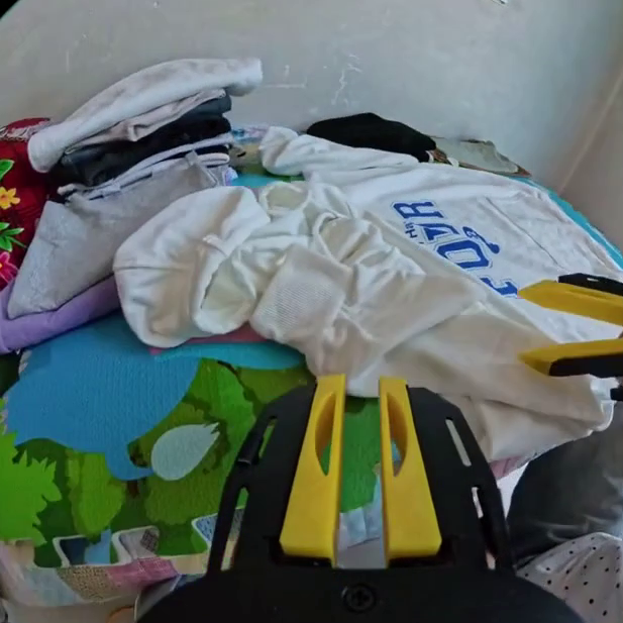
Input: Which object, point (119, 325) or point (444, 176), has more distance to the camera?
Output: point (444, 176)
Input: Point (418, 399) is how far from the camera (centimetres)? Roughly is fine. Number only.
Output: 9
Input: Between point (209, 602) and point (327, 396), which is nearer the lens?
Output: point (209, 602)
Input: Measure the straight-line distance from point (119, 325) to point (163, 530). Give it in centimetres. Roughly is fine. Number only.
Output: 23
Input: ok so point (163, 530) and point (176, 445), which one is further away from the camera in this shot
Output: point (176, 445)
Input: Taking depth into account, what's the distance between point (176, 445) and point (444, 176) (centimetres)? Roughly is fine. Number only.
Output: 71
